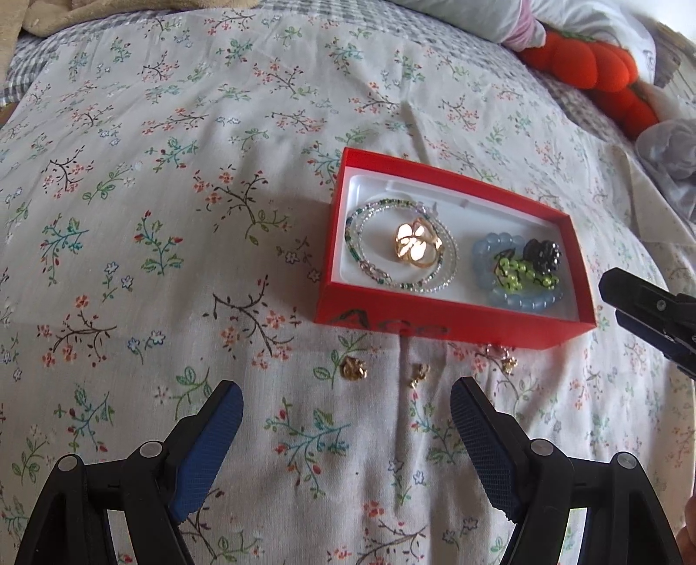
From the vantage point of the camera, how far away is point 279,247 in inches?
7.92

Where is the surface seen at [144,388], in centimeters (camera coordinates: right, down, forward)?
(-11.2, 5.3, 14.4)

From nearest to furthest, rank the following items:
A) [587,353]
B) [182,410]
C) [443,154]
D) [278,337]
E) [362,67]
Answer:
1. [182,410]
2. [278,337]
3. [587,353]
4. [443,154]
5. [362,67]

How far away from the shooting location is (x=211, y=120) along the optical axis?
236 mm

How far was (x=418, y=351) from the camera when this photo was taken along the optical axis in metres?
0.198

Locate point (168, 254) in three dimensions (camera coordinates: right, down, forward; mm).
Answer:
(-115, -24, 179)

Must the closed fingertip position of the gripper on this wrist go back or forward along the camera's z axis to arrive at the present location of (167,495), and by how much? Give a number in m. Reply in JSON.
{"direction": "back", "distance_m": 0.075}

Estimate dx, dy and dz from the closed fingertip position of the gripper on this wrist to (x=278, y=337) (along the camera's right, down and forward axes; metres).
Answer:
(-0.040, -0.009, 0.049)

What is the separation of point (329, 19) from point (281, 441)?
0.450 m

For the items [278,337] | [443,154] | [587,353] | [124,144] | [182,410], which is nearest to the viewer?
[182,410]

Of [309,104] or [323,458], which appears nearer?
[323,458]

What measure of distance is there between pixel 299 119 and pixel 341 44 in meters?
0.142

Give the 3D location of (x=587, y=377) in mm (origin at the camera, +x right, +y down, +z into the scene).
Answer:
(210, 74, 216)

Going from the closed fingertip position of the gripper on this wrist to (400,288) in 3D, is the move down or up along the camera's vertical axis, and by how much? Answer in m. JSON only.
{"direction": "up", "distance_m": 0.037}

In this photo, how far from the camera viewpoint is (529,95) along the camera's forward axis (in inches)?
14.19

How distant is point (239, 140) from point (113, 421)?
226mm

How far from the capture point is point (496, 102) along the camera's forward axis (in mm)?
344

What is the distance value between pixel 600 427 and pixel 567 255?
15.9 cm

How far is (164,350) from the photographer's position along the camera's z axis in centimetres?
15.5

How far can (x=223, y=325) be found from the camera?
6.74 inches

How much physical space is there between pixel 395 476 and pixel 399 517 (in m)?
0.026

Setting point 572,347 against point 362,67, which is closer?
point 572,347

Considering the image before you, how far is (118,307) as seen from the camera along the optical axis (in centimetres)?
15.6

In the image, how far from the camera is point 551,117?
0.364 meters

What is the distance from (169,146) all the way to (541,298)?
299 millimetres

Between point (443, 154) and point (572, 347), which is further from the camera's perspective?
point (443, 154)

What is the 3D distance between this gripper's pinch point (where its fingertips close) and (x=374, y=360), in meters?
0.061
